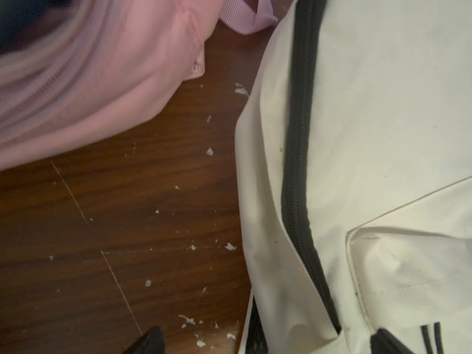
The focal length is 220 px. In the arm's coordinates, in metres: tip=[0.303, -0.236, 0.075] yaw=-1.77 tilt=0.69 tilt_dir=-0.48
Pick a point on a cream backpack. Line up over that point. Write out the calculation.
Cream backpack: at (424, 133)
Spot straight below the gripper: (244, 291)
Error right in the picture: about 0.116 m
Error up in the picture: about 0.100 m
Picture right, in the arm's axes = (cos(yaw), sin(yaw)) = (cos(-1.77), sin(-1.77)) = (-0.198, -0.980)
Picture up, in the arm's axes = (-sin(yaw), cos(yaw)) = (0.980, -0.198)
Move = error right * picture right + error up * picture up = 0.116 * (-0.198, -0.980) + 0.100 * (0.980, -0.198) = (0.075, -0.133) m
Goal = tip + move = (0.303, -0.236) + (0.075, -0.133) = (0.378, -0.369) m
Length of the move = sqrt(0.075^2 + (-0.133)^2) = 0.153 m
Lined up before moving (within 0.02 m)? 0.153 >= 0.02, so no
